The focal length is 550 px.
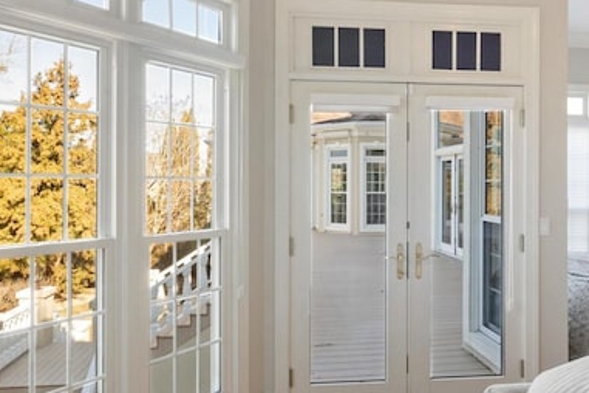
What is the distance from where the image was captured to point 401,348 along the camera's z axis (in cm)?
345

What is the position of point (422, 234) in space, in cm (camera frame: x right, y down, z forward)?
(81, 24, 345)

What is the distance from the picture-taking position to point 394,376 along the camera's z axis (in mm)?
3441

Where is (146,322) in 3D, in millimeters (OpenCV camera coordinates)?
(-693, 588, 2624)

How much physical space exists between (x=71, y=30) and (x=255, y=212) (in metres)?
1.40

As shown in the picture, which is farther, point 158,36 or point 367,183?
point 367,183

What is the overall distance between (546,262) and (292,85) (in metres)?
1.93

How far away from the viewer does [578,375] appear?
5.64 ft

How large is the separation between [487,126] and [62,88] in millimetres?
2470

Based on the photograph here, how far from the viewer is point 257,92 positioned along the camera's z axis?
3193 mm

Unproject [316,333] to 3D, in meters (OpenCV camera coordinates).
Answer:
(0.14, 0.84, 3.41)

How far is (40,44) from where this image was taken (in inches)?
87.8

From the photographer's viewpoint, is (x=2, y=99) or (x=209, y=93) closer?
(x=2, y=99)

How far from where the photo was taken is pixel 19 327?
86.1 inches

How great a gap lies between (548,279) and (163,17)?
2.76m

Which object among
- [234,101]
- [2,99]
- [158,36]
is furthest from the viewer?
[234,101]

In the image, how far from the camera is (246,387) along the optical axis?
3.20 meters

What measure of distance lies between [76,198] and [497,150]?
249 cm

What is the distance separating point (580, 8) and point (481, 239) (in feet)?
9.19

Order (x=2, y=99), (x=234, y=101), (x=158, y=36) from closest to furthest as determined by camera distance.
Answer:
1. (x=2, y=99)
2. (x=158, y=36)
3. (x=234, y=101)

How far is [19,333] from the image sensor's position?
2186mm

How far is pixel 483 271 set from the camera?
3542 mm

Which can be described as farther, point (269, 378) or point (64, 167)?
point (269, 378)
